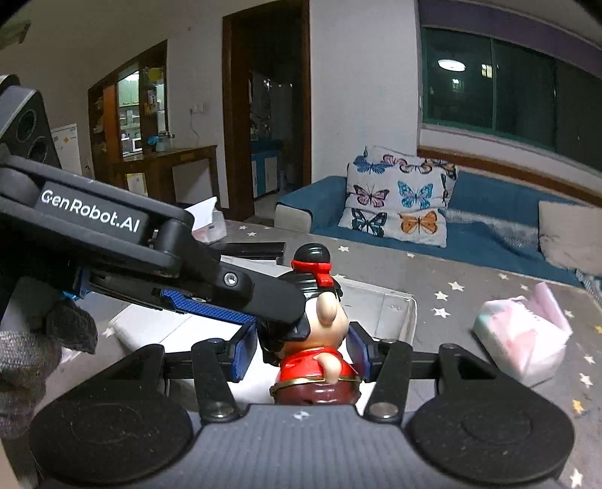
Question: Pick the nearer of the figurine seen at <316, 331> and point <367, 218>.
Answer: figurine seen at <316, 331>

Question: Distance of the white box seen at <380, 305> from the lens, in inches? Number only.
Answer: 12.2

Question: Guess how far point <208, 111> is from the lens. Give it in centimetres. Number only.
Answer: 227.5

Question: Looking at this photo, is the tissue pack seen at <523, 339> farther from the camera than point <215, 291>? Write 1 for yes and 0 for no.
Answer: 1

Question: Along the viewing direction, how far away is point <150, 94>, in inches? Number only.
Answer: 103.0

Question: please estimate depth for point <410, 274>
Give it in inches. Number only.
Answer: 18.7

